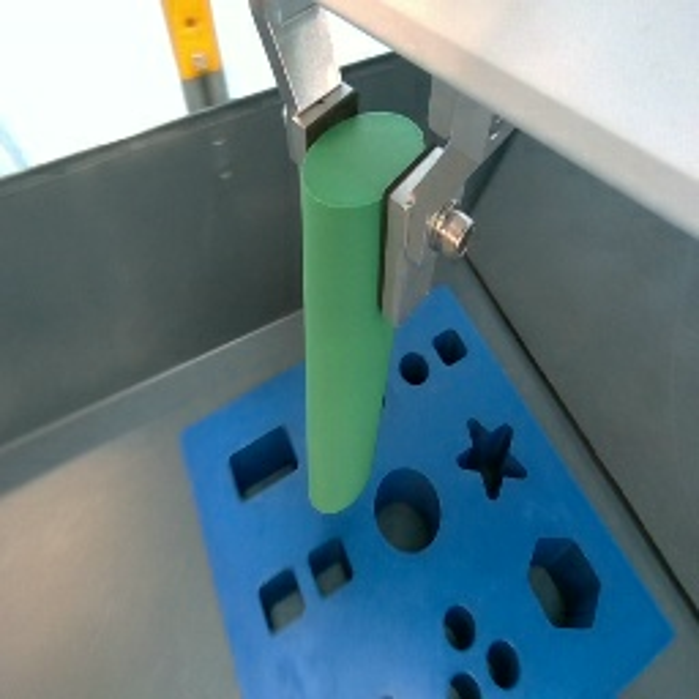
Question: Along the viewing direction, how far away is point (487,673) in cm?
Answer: 23.3

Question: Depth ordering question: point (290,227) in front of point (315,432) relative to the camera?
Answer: no

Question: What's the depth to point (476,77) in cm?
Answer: 7.8

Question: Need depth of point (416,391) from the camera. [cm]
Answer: 31.2

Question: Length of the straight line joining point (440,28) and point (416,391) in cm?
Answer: 24.5

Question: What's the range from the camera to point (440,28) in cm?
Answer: 8.0

